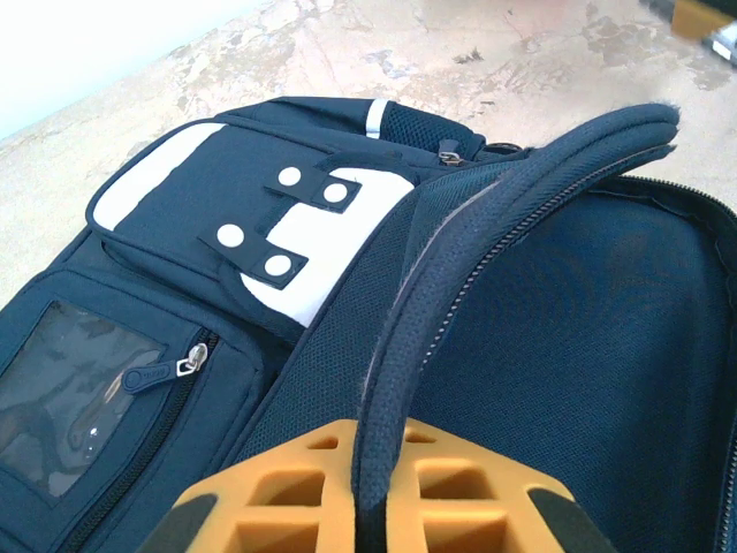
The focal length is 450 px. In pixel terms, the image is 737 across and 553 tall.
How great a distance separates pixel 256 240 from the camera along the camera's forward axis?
0.228 m

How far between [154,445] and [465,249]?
18.2 cm

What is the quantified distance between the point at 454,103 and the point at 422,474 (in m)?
0.421

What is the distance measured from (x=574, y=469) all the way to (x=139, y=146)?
442 millimetres

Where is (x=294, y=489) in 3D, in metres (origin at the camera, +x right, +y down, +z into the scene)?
(-0.011, 0.034, 0.073)

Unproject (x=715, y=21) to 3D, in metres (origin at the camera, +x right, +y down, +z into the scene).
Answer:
(0.198, -0.144, 0.253)

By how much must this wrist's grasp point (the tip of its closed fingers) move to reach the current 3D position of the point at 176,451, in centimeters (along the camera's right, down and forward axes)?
(-8.2, 4.0, 9.8)

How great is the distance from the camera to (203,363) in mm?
208

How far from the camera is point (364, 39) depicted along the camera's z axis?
19.94 inches

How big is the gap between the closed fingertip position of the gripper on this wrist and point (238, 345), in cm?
13.0

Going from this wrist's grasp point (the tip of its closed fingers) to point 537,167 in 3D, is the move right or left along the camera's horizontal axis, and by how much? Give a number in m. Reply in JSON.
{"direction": "right", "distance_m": 0.025}

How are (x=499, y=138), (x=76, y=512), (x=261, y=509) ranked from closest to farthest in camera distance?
(x=261, y=509), (x=76, y=512), (x=499, y=138)

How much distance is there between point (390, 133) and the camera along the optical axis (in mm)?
294

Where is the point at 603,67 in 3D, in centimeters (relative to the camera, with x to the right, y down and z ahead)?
(24.0, -21.0, 44.8)

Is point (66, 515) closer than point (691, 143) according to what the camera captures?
Yes

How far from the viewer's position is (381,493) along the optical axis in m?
0.063

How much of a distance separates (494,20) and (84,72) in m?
0.456

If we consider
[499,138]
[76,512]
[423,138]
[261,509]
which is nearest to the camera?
[261,509]

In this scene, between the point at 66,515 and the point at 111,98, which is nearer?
the point at 66,515

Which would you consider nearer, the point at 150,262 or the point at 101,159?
the point at 150,262

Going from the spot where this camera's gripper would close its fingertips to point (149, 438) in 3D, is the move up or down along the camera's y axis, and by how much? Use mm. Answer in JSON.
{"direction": "down", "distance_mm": 35}

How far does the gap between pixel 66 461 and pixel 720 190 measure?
46.4 cm

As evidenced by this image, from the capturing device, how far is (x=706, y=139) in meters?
0.383

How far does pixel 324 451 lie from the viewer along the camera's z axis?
75mm

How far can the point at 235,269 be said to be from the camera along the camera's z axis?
221 mm

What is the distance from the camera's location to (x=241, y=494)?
0.064 m
